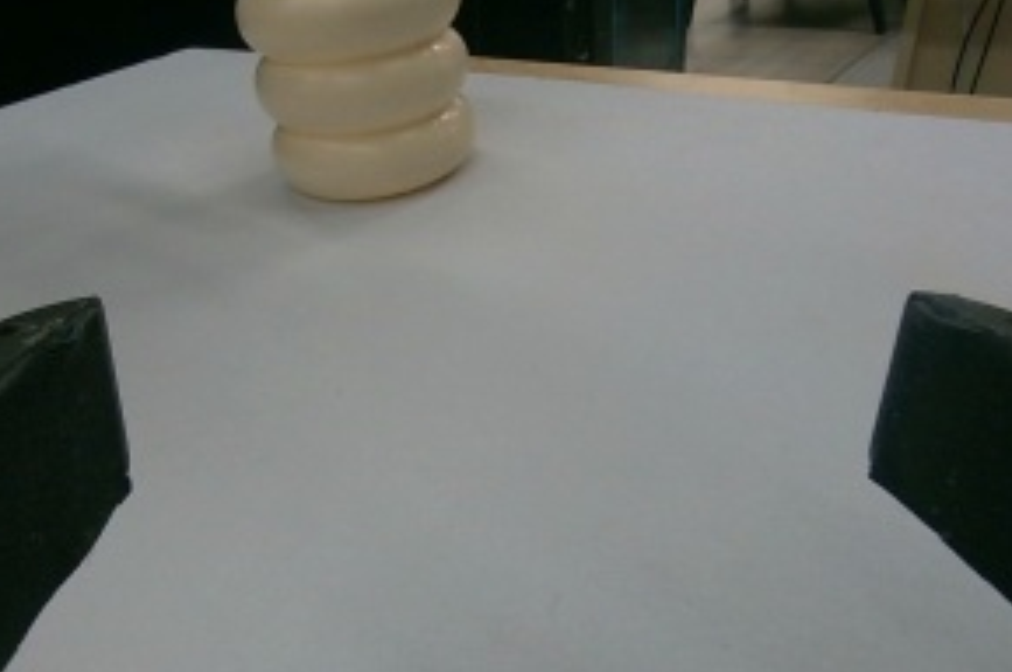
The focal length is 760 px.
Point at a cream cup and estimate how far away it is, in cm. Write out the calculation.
Location: (358, 71)
Edge pixels: (257, 89), (468, 59)
Apparent span = √((468 - 257)² + (89 - 59)²) = 213 px
Real span ≈ 9.9 cm
Depth = focal length · real span / apparent span = 760 · 9.9 / 213 = 35.3 cm
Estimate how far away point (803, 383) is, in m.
0.216
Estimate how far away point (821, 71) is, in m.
2.621
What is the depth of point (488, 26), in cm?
149.7
